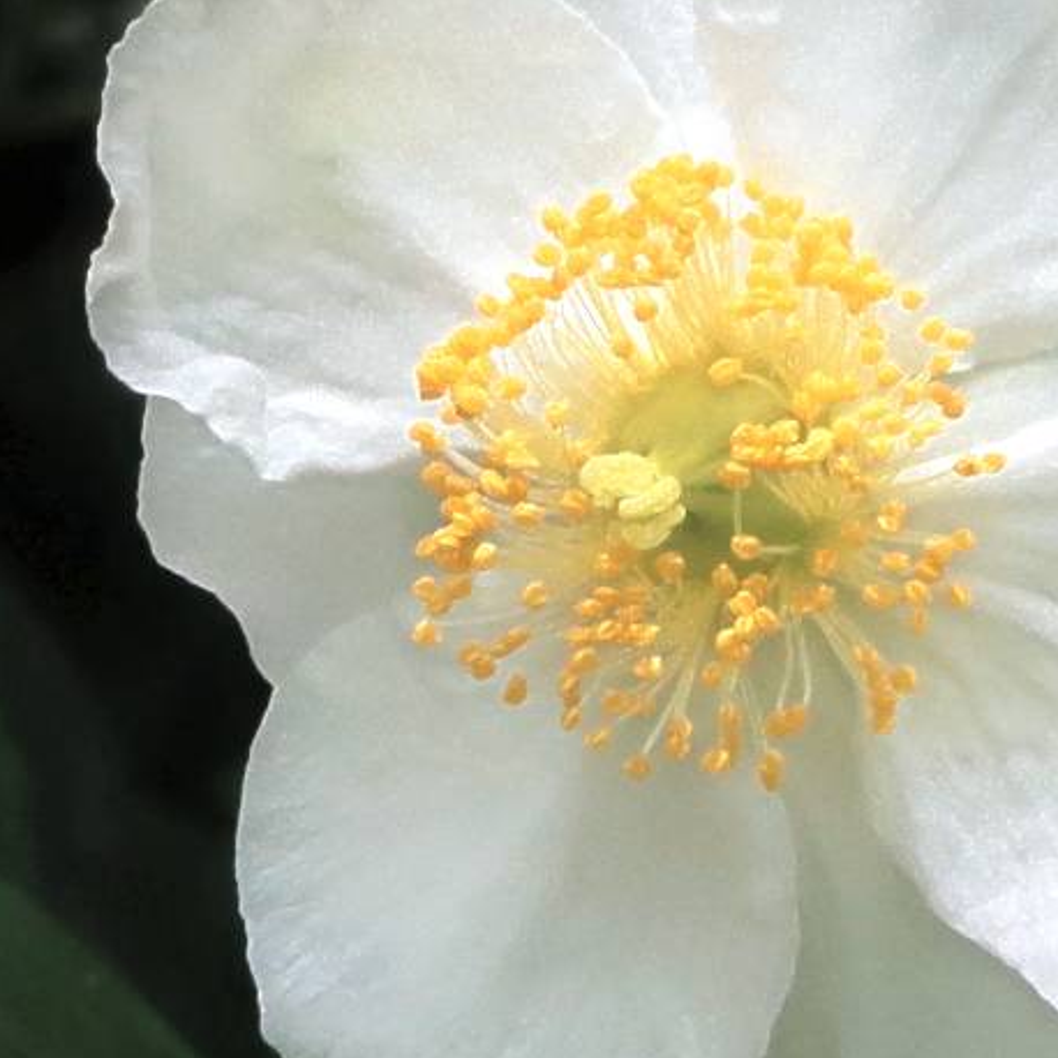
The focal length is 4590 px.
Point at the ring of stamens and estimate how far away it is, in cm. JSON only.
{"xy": [689, 474], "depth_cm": 19.5}
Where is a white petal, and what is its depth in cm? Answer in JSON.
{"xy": [1019, 26], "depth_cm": 18.5}
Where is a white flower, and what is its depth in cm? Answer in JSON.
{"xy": [811, 470], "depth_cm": 19.2}
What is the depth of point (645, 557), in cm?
19.3
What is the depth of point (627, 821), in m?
0.189
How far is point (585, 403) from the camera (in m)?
0.196
